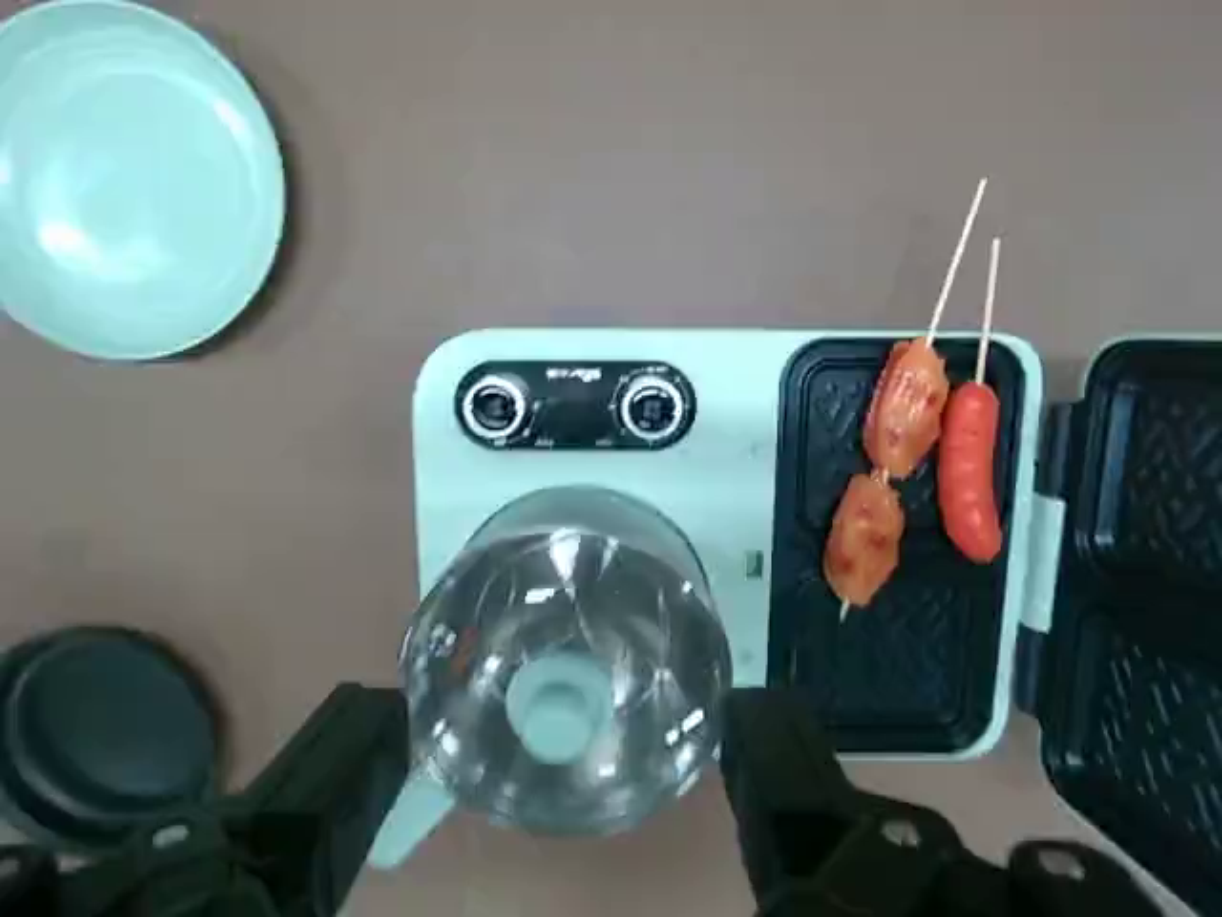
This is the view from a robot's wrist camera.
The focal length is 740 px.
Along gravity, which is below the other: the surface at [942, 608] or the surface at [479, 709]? surface at [942, 608]
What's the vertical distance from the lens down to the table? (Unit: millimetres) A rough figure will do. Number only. 465
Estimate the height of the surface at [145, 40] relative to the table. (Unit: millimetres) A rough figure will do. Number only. 16
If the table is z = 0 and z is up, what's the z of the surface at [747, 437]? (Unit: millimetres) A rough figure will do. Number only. 53
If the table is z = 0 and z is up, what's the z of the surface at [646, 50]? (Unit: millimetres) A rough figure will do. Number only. 0
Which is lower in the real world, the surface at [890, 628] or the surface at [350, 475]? surface at [350, 475]
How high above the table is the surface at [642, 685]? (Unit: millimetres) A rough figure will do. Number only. 151
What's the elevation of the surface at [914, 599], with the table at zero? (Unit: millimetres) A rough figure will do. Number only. 48
